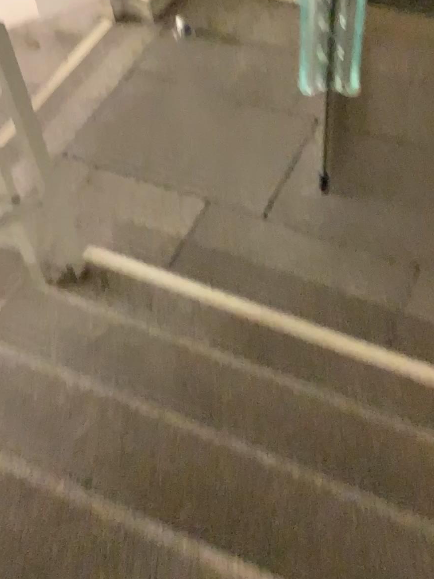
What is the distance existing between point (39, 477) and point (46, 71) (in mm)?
2387

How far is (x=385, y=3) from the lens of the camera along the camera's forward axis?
3.60 meters

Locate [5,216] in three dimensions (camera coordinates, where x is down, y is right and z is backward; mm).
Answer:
(-218, -629, -2382)

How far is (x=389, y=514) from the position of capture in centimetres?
176

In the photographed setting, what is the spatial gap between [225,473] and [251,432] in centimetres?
24

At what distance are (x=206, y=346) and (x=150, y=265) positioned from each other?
0.54m

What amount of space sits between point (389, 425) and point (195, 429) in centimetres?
54

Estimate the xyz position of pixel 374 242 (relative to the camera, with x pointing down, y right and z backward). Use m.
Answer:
(-0.16, 0.55, -2.78)

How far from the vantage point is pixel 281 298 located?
2655 mm

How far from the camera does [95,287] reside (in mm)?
2577

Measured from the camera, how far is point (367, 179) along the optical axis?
2953mm

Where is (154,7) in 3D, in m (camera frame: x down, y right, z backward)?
(-1.33, -0.30, -3.67)

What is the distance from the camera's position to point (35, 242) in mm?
2421

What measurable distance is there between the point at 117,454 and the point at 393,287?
3.96 ft

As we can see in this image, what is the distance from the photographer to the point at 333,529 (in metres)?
1.73

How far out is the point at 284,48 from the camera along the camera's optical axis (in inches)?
136

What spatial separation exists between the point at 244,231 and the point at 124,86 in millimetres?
989

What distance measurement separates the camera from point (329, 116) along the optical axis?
2.97 meters
